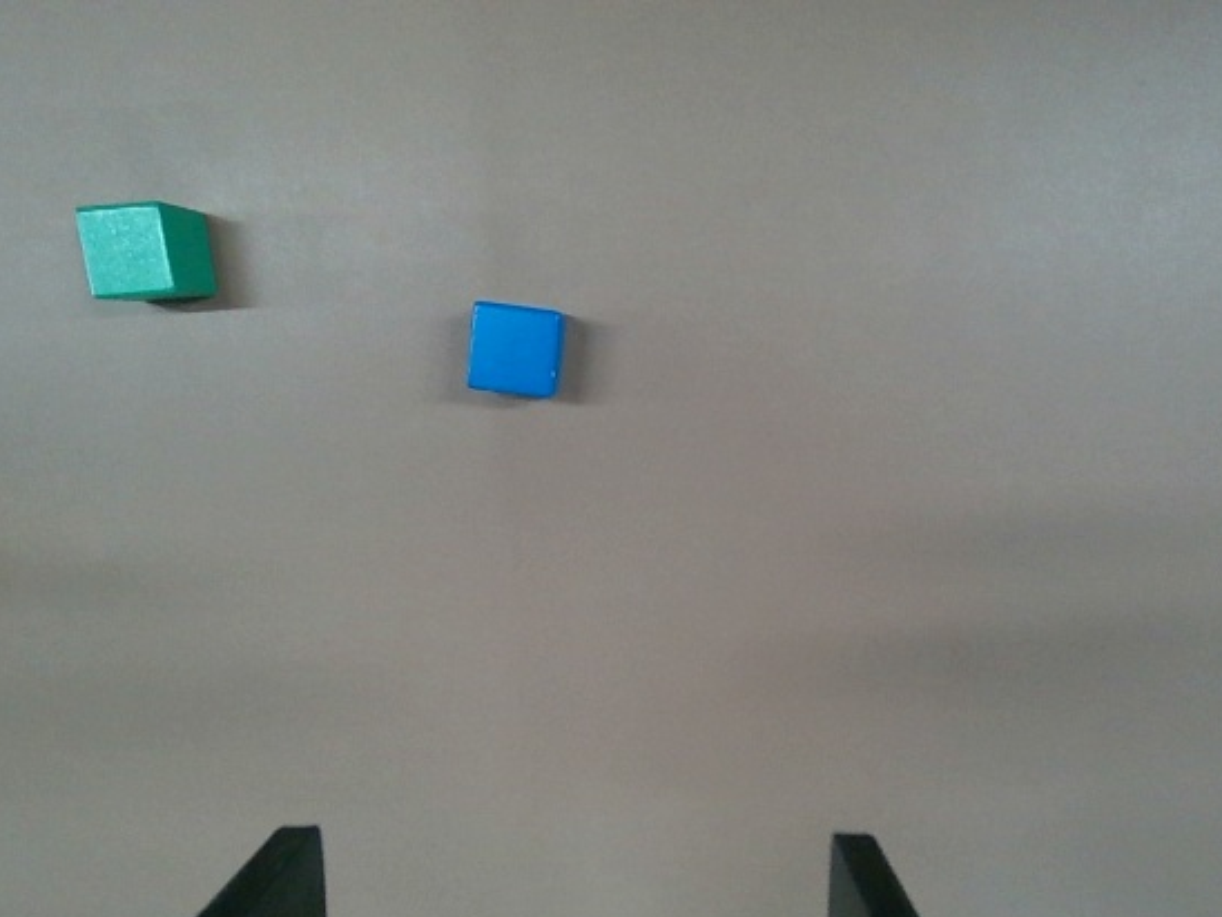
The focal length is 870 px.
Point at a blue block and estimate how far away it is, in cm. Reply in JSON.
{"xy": [516, 340], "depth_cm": 49.6}
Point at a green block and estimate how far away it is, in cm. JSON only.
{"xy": [143, 246], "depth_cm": 49.6}
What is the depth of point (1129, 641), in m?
0.556
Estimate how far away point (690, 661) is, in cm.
56.6
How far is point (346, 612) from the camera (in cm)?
56.5
